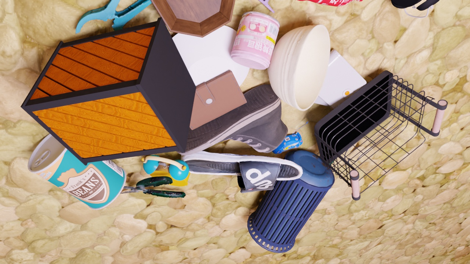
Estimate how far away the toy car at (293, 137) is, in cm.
76.8
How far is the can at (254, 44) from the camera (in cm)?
56.1
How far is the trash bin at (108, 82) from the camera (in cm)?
50.7
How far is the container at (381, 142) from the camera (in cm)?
71.4
